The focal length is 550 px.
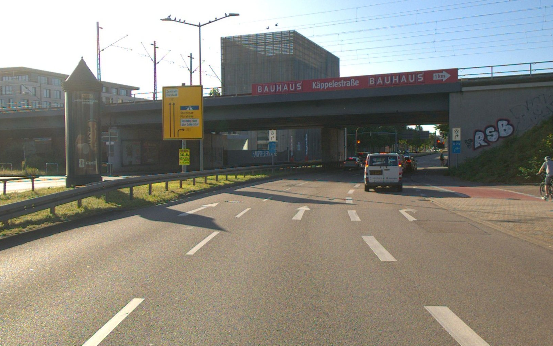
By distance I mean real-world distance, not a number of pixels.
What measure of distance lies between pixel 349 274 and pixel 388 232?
5152 mm

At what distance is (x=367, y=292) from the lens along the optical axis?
673 cm

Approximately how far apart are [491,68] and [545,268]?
115ft

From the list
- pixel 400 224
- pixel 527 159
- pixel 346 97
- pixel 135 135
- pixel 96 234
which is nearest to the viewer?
pixel 96 234

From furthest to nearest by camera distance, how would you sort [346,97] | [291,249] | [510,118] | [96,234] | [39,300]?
[346,97], [510,118], [96,234], [291,249], [39,300]

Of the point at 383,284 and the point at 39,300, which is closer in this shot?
the point at 39,300

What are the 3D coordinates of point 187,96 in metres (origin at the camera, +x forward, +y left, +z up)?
(31.99, 5.19, 4.24)

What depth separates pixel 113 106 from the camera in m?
59.1

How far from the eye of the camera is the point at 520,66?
130ft

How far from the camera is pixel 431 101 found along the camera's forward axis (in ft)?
147

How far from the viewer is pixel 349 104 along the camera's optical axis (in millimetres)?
47994

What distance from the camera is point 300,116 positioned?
50217 millimetres

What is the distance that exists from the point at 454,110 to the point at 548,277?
36.1 m

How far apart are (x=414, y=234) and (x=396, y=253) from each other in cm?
270

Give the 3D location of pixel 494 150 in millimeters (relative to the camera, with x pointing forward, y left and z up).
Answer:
(39938, -15756, 1540)

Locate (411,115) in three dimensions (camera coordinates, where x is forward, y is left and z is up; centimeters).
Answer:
(4767, -1169, 474)

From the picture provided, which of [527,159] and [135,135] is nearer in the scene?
[527,159]

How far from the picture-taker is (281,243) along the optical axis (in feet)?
35.8

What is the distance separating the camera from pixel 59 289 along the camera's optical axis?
21.8ft

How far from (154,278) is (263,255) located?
97.6 inches

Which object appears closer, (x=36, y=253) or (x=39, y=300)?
(x=39, y=300)

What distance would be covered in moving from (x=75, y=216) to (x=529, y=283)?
33.8 ft

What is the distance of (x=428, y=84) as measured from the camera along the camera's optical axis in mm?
42796
